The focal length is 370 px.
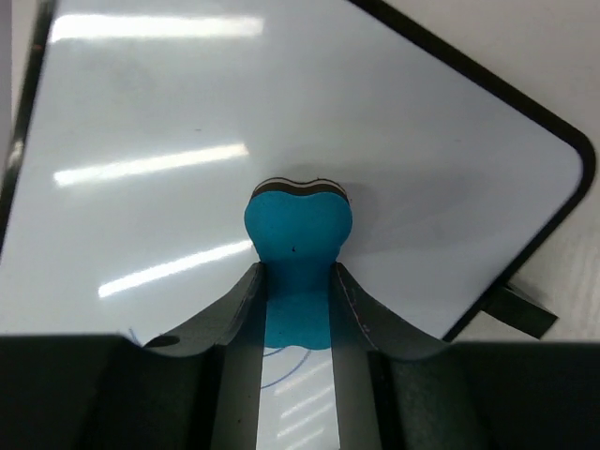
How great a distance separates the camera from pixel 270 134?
0.141m

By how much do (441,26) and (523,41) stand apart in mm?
43

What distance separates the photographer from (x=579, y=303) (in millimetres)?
173

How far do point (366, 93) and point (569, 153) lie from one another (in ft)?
0.282

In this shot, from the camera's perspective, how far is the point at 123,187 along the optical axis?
5.88 inches

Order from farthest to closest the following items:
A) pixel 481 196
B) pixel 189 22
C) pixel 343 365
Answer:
pixel 481 196 > pixel 189 22 > pixel 343 365

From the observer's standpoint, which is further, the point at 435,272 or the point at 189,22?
the point at 435,272

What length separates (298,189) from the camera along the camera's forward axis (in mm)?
140

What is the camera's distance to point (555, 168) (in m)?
0.147

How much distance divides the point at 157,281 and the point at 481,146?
0.152m

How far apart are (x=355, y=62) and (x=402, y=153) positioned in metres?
0.039

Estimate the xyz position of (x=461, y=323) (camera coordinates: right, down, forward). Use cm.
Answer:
(7.9, 4.6, 17.9)

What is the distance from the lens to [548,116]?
0.452 ft

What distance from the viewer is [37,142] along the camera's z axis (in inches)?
5.48

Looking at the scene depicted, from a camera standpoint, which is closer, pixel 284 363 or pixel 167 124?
pixel 167 124

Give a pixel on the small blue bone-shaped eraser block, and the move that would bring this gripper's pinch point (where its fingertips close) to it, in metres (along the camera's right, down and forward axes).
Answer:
[298,226], offset (0.000, -0.019, -0.011)

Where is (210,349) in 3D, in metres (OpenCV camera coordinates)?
(-0.016, 0.021, 0.063)

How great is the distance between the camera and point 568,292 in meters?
0.174
